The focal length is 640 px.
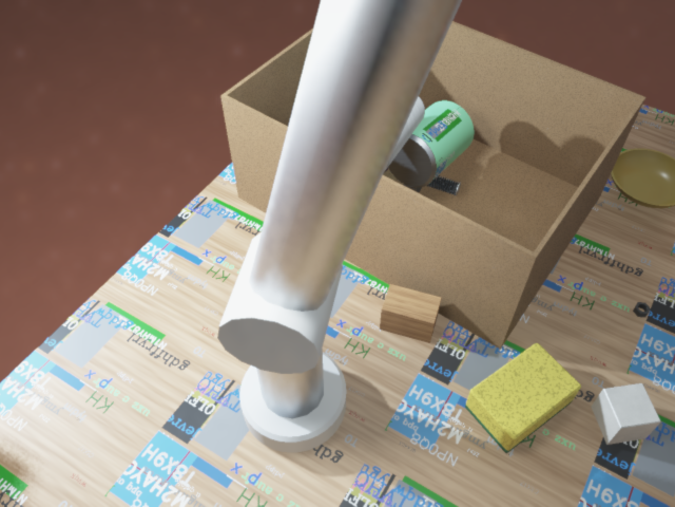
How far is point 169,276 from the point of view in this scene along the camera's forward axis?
800mm

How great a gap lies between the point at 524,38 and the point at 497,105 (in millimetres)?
1955

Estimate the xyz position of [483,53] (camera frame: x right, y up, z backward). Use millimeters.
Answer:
(193, 264, -847)

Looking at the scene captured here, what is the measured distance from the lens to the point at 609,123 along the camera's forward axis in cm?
79.8

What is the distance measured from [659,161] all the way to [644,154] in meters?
0.022

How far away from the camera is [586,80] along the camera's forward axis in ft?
2.559

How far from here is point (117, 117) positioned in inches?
91.00

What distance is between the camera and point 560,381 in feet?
2.183

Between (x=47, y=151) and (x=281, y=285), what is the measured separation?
200.2 cm

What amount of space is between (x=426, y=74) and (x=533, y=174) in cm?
62.1

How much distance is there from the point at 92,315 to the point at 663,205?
734 millimetres

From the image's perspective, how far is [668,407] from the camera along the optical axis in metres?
0.689

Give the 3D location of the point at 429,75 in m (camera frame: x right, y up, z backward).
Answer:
(0.134, 0.257, -0.927)

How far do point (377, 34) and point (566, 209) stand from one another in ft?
1.347

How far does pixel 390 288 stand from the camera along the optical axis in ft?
2.413

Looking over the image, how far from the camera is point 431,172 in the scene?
774mm

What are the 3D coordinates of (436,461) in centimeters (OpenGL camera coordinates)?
(10.1, -21.1, -65.3)

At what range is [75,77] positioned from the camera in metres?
2.454
